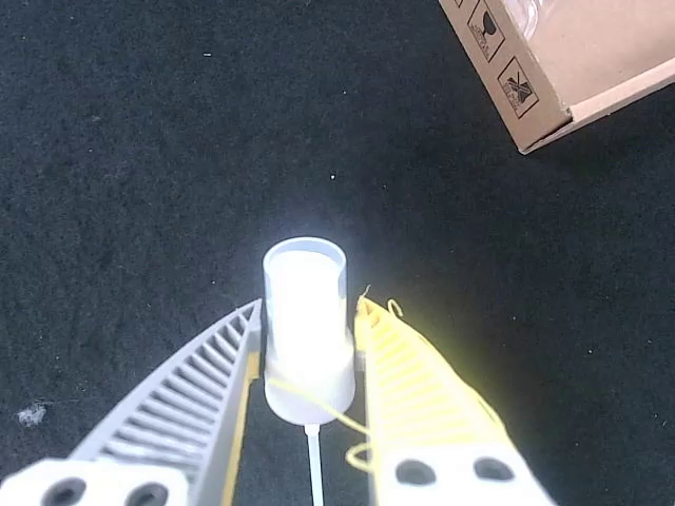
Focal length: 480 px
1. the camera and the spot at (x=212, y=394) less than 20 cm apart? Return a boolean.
True
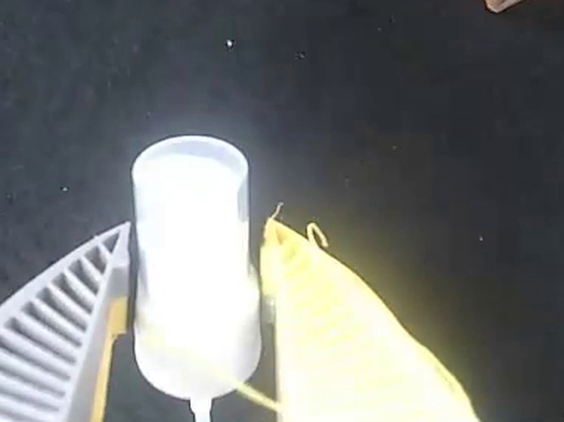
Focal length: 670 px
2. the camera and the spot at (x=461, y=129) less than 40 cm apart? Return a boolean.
True
